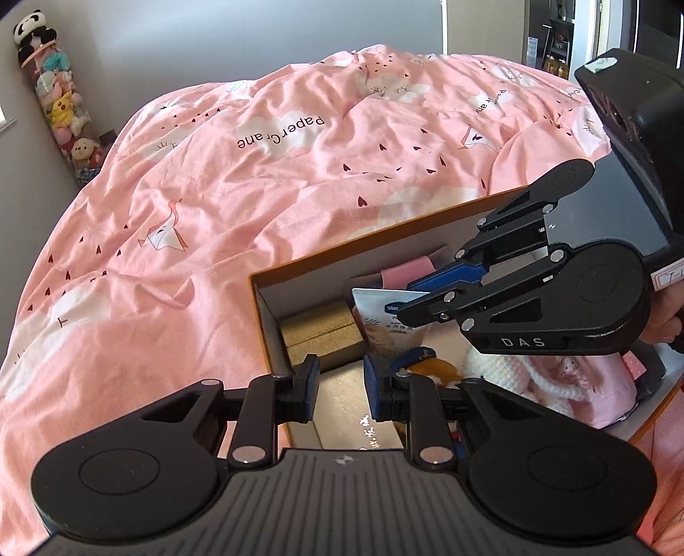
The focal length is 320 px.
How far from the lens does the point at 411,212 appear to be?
1.190 ft

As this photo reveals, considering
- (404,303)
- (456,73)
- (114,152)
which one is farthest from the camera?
(456,73)

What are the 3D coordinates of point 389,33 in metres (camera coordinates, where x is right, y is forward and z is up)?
(0.296, 1.565, 1.627)

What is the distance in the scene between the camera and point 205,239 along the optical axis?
0.389m

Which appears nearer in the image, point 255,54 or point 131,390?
point 131,390

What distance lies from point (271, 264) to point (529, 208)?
0.840 ft

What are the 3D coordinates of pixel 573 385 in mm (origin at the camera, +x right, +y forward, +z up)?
(152, 163, -66)

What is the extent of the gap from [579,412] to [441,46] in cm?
235.8

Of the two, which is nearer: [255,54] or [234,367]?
[234,367]

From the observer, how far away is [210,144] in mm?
507

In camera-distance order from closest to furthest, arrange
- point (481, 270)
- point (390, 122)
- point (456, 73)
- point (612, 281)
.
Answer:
point (612, 281) → point (481, 270) → point (390, 122) → point (456, 73)

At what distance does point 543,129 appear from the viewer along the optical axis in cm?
43.8

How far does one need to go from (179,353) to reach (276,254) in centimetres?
14.9

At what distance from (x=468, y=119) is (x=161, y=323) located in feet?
2.086

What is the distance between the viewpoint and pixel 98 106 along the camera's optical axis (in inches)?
51.81

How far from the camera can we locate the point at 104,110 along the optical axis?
1358mm

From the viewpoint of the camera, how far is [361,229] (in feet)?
1.142

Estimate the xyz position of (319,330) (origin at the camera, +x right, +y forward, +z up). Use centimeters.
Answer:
(-1.9, 24.8, -3.5)

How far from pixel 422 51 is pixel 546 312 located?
2301 mm

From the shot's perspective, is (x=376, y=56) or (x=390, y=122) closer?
(x=390, y=122)

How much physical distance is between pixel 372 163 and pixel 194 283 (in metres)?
0.320

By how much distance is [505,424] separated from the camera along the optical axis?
0.065m

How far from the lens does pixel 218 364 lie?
249 mm
